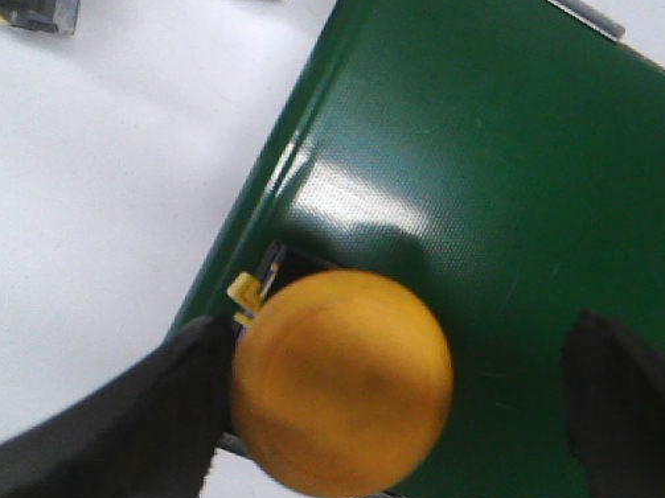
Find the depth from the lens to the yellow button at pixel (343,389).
0.114 m.
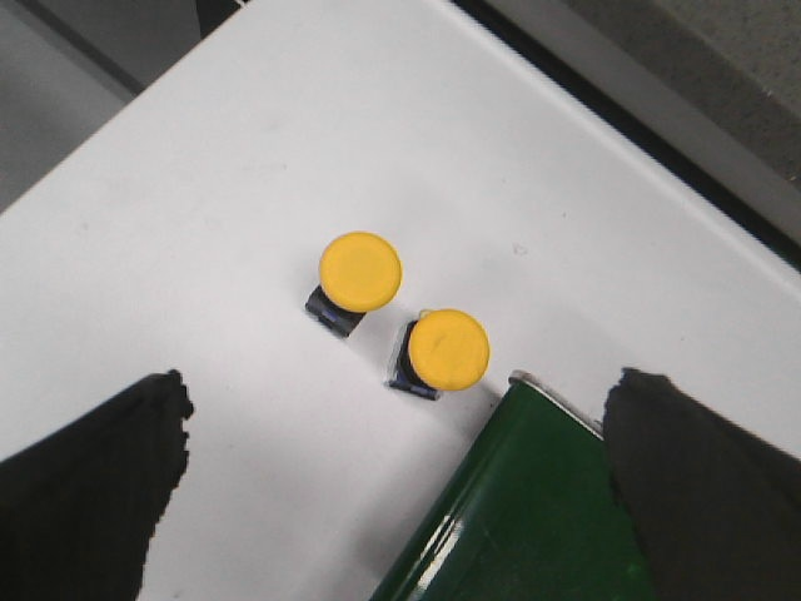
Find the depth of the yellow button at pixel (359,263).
0.279 m.
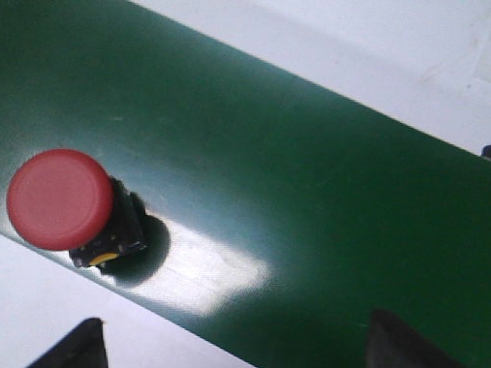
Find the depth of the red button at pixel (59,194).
0.180 m.
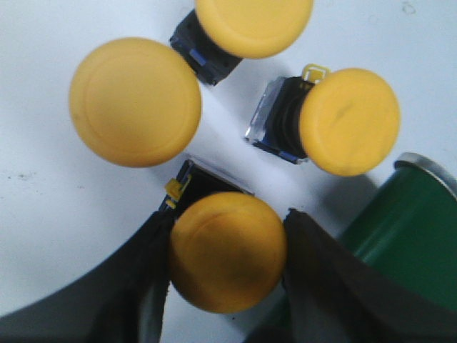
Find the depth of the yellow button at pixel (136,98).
0.103 m.
